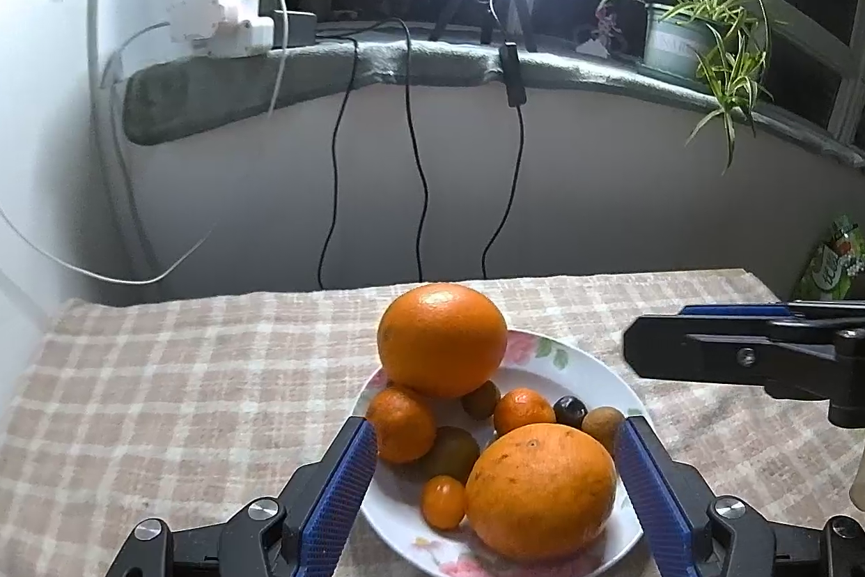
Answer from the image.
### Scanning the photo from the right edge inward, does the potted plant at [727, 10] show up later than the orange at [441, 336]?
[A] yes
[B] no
[B] no

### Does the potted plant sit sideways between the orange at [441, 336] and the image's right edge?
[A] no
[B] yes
[B] yes

